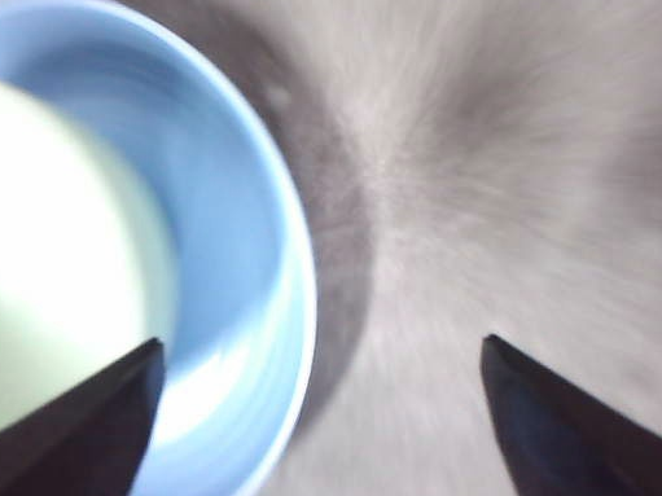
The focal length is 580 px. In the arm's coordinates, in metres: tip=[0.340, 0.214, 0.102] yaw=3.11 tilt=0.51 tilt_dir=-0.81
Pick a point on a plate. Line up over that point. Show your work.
Plate: at (239, 232)
Going straight down, the gripper lands at: (403, 306)
Offset right in the picture ≈ -0.053 m
Offset up in the picture ≈ 0.023 m
Picture right, in the arm's axes = (cos(yaw), sin(yaw)) = (cos(3.11), sin(3.11)) = (-1.000, 0.032)
Picture up, in the arm's axes = (-sin(yaw), cos(yaw)) = (-0.032, -1.000)
Move = offset right * picture right + offset up * picture up = -0.053 * (-1.000, 0.032) + 0.023 * (-0.032, -1.000) = (0.052, -0.025) m
Target = tip + move = (0.340, 0.214) + (0.052, -0.025) = (0.392, 0.189) m
Length of the move = sqrt(0.052^2 + (-0.025)^2) = 0.058 m
Already lined up (within 0.02 m)? 0.058 >= 0.02, so no
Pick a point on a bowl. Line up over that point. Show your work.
Bowl: at (1, 268)
Going straight down, the gripper lands at: (403, 306)
Offset right in the picture ≈ -0.136 m
Offset up in the picture ≈ 0.008 m
Picture right, in the arm's axes = (cos(yaw), sin(yaw)) = (cos(3.11), sin(3.11)) = (-1.000, 0.032)
Picture up, in the arm's axes = (-sin(yaw), cos(yaw)) = (-0.032, -1.000)
Move = offset right * picture right + offset up * picture up = -0.136 * (-1.000, 0.032) + 0.008 * (-0.032, -1.000) = (0.136, -0.012) m
Target = tip + move = (0.340, 0.214) + (0.136, -0.012) = (0.476, 0.202) m
Length of the move = sqrt(0.136^2 + (-0.012)^2) = 0.137 m
Already lined up (within 0.02 m)? 0.137 >= 0.02, so no
